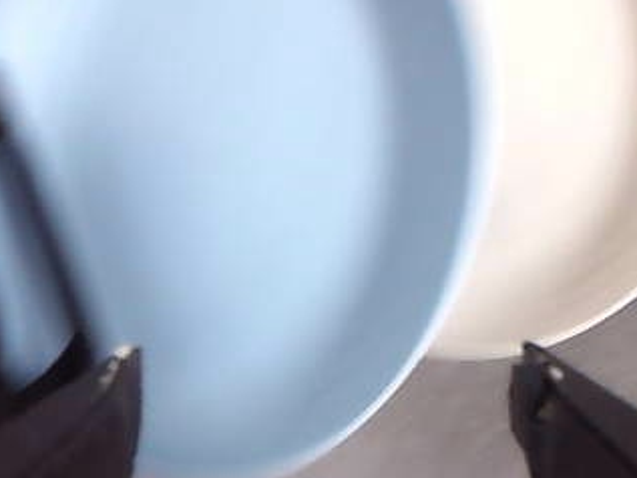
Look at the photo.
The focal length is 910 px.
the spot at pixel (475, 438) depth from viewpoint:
15.3 in
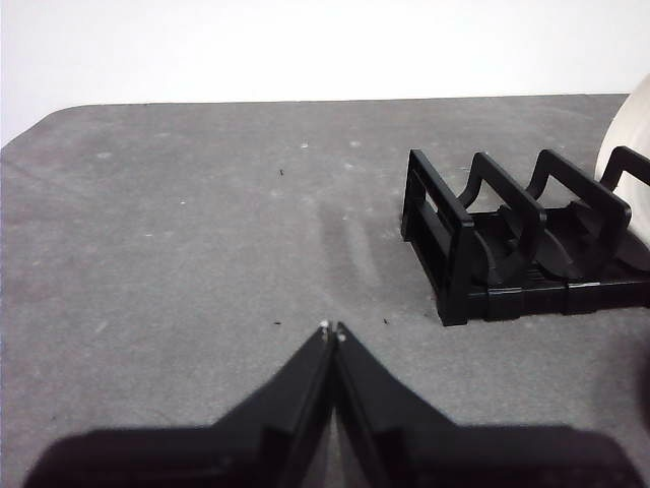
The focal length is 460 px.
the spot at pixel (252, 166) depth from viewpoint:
20.6 in
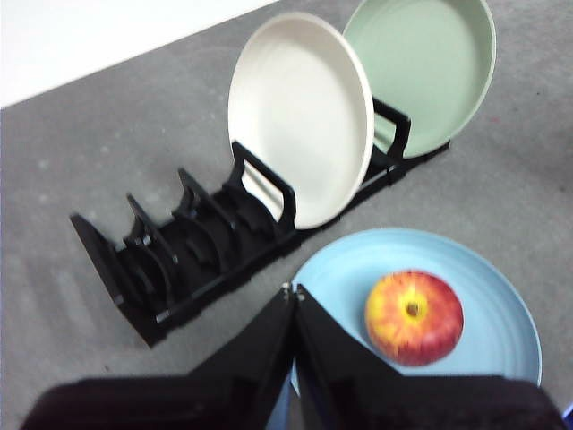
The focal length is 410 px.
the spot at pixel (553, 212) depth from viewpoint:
16.7 in
